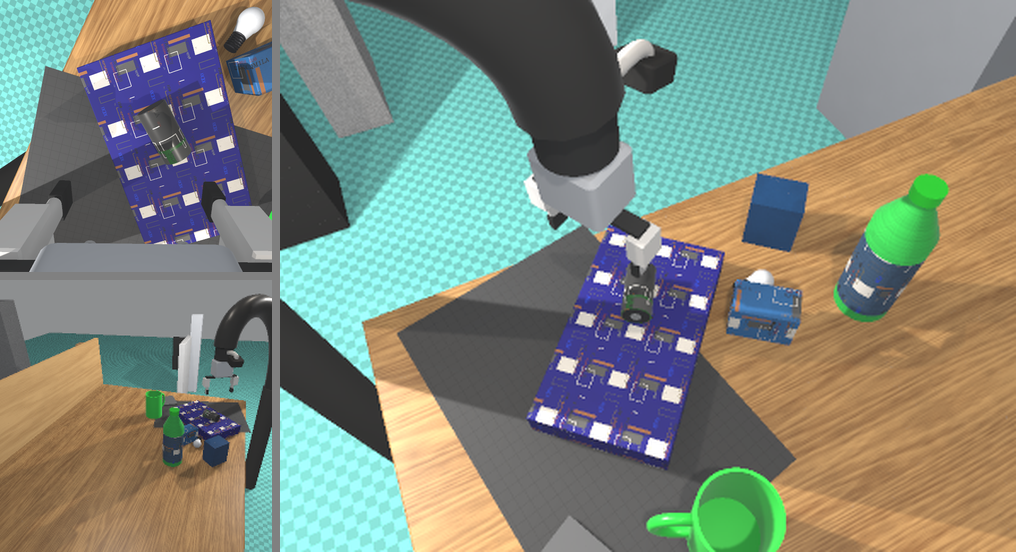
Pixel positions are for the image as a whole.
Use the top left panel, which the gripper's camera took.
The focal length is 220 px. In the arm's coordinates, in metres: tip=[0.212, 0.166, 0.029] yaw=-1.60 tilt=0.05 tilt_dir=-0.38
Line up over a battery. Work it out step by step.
Battery: pixel (164, 133)
Where the gripper would land: (135, 147)
Offset right in the image ~ 0.028 m
Offset up in the image ~ 0.026 m
Image right, in the arm's axes = (cos(yaw), sin(yaw)) = (cos(-1.60), sin(-1.60)) = (-0.029, -1.000)
Image up, in the arm's axes = (-sin(yaw), cos(yaw)) = (1.000, -0.029)
Move = offset right * image right + offset up * image up = 0.028 * (-0.029, -1.000) + 0.026 * (1.000, -0.029) = (0.025, -0.029) m
New position = tip + move = (0.212, 0.166) + (0.025, -0.029) = (0.237, 0.137) m
Length of the move = sqrt(0.025**2 + (-0.029)**2) = 0.038 m
Lined up already (within 0.02 m)? 0.038 >= 0.02, so no
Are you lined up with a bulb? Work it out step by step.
Bulb: pixel (245, 27)
Where the gripper would land: (135, 147)
Offset right in the image ~ 0.117 m
Offset up in the image ~ 0.130 m
Image right, in the arm's axes = (cos(yaw), sin(yaw)) = (cos(-1.60), sin(-1.60)) = (-0.029, -1.000)
Image up, in the arm's axes = (-sin(yaw), cos(yaw)) = (1.000, -0.029)
Move = offset right * image right + offset up * image up = 0.117 * (-0.029, -1.000) + 0.130 * (1.000, -0.029) = (0.127, -0.121) m
New position = tip + move = (0.212, 0.166) + (0.127, -0.121) = (0.339, 0.045) m
Length of the move = sqrt(0.127**2 + (-0.121)**2) = 0.175 m
Lined up (within 0.02 m)? 0.175 >= 0.02, so no
